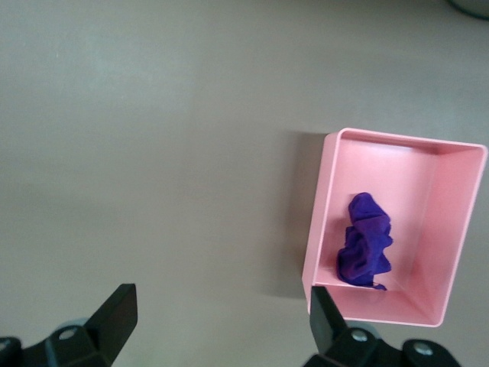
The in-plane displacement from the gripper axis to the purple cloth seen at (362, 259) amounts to 21.6 centimetres to the right and 11.0 centimetres down.
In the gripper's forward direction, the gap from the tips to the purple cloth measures 33.6 centimetres.
